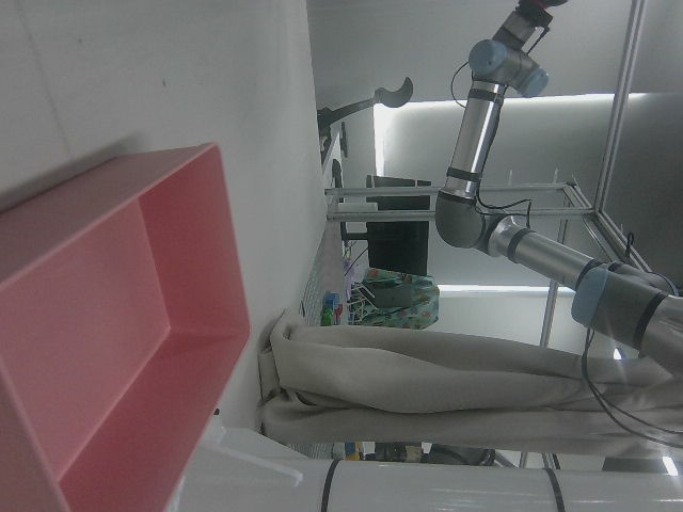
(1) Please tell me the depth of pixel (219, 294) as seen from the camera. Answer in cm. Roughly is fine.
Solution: 57 centimetres
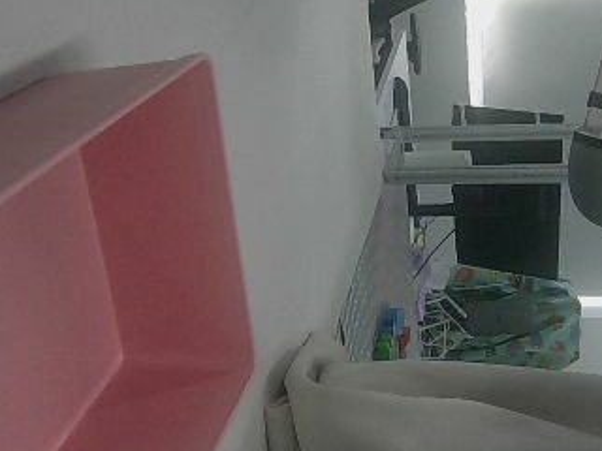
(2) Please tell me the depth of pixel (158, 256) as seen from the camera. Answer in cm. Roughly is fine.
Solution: 62 centimetres
